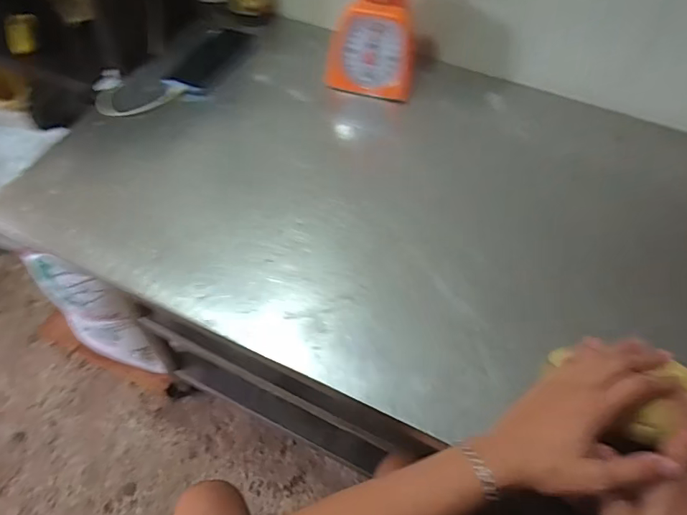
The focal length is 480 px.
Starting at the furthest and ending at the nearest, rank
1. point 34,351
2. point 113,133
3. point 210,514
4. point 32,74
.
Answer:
point 34,351 > point 32,74 > point 113,133 > point 210,514

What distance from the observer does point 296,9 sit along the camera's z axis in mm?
834

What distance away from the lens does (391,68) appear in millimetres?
731

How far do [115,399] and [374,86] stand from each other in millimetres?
1030

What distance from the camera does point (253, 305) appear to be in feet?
1.801

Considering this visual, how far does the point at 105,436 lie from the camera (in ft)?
3.831

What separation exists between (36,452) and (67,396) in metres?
0.152

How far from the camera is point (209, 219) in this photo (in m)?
0.625

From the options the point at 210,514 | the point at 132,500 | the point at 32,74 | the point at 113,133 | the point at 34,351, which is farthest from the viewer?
the point at 34,351

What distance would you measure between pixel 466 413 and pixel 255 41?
0.680m

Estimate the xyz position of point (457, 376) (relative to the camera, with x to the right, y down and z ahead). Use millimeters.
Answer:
(117, 125, 498)

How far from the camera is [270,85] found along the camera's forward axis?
0.770 meters

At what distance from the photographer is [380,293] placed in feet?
1.790

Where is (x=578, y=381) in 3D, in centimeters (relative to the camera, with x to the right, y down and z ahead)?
(21.0, 11.3, 43.9)

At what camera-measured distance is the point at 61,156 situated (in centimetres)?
67.9

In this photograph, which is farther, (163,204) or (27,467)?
(27,467)

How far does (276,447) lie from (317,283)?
2.590ft

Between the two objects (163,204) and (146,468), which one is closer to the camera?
(163,204)

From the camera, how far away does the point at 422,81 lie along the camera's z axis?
770 mm

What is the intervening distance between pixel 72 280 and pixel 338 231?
0.649 meters

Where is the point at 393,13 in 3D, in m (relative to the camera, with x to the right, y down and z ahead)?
(0.067, -0.339, 0.704)

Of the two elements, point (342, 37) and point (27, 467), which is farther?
point (27, 467)

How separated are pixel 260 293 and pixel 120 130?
35.4 cm
